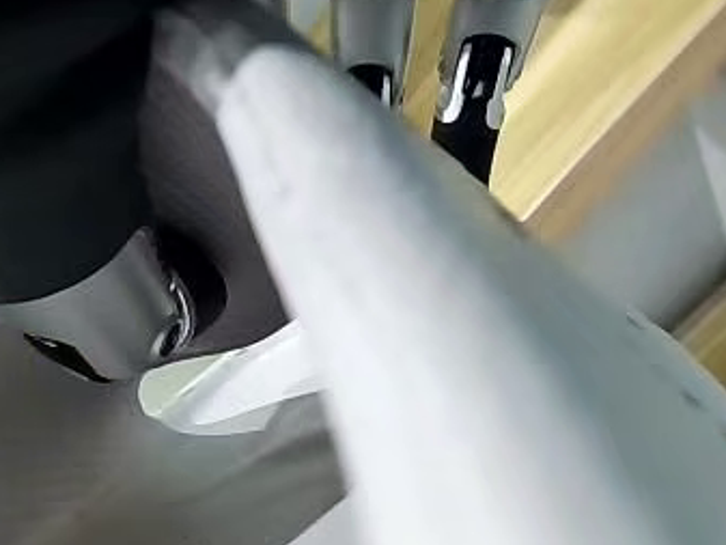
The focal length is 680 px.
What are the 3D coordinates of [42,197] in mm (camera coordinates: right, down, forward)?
(-34, -8, 68)

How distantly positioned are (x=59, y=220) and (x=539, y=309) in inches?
1.99

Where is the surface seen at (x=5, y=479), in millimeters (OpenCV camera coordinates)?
(-62, 36, 115)

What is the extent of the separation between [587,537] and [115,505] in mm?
101

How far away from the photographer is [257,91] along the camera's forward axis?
63 mm

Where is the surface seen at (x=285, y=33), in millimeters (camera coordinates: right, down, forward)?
(-8, -24, 67)

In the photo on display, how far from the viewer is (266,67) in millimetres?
64

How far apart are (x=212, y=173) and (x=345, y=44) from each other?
0.270 ft

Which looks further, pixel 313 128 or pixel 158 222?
pixel 158 222

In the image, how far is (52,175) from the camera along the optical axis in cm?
6.7

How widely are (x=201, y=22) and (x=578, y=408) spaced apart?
0.049m

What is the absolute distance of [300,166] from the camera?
0.196ft

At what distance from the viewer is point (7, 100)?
0.190 ft

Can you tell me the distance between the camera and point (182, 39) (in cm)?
6.6

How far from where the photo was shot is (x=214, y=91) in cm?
6.5

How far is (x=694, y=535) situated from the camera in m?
0.051

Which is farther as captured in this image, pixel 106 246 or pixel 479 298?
pixel 106 246

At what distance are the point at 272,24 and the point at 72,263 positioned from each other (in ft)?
0.120

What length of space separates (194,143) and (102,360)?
39mm

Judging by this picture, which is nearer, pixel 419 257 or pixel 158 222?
pixel 419 257

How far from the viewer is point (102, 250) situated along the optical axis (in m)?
0.079
